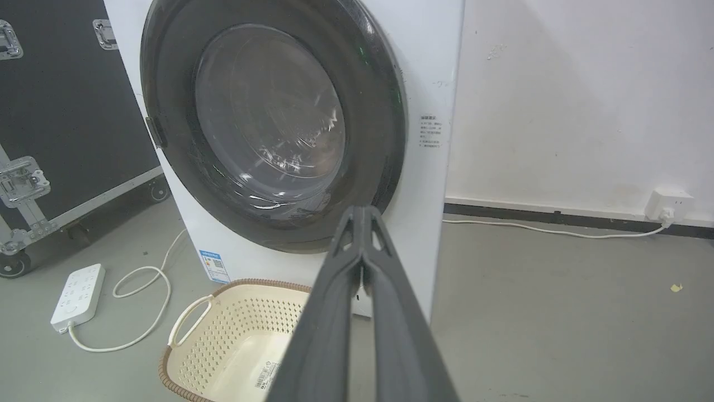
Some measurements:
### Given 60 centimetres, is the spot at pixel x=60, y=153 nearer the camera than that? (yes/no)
no

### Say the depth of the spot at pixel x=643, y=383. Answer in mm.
498

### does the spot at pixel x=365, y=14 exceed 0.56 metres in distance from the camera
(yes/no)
no

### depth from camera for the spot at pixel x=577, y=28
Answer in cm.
68.6

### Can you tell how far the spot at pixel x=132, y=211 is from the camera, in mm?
1260

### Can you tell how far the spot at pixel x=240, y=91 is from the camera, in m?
0.495

